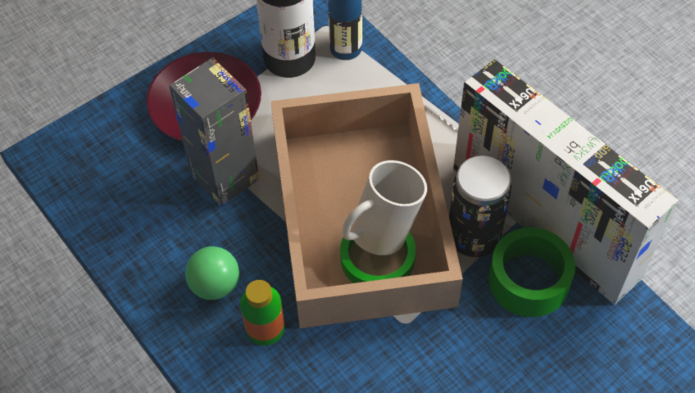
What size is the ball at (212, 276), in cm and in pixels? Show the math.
True size ≈ 6.4 cm
Opposite edges: (212, 246), (212, 299)
Apparent size = 299 − 246 = 53 px
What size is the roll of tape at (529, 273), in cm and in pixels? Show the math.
True size ≈ 11.1 cm
Opposite edges: (516, 314), (544, 230)
Apparent size = √((544 − 516)² + (314 − 230)²) = 89 px
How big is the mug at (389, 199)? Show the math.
True size ≈ 11.8 cm
Opposite edges: (365, 250), (407, 165)
Apparent size = √((407 − 365)² + (250 − 165)²) = 95 px
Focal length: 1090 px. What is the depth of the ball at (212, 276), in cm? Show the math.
Distance from the camera = focal length × true size ÷ apparent size = 1090 × 6.4 ÷ 53 = 131.6 cm
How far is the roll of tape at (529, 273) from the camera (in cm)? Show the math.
Distance from the camera = focal length × true size ÷ apparent size = 1090 × 11.1 ÷ 89 = 135.9 cm
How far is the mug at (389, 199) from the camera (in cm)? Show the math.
Distance from the camera = focal length × true size ÷ apparent size = 1090 × 11.8 ÷ 95 = 135.4 cm
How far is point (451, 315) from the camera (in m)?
1.356
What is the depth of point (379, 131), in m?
1.503
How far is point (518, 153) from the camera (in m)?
1.315
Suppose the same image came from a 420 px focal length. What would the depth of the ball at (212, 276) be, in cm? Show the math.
Distance from the camera = focal length × true size ÷ apparent size = 420 × 6.4 ÷ 53 = 50.7 cm
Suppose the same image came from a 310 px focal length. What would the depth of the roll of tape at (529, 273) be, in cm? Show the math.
Distance from the camera = focal length × true size ÷ apparent size = 310 × 11.1 ÷ 89 = 38.7 cm
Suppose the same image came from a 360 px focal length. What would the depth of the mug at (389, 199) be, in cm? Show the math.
Distance from the camera = focal length × true size ÷ apparent size = 360 × 11.8 ÷ 95 = 44.7 cm
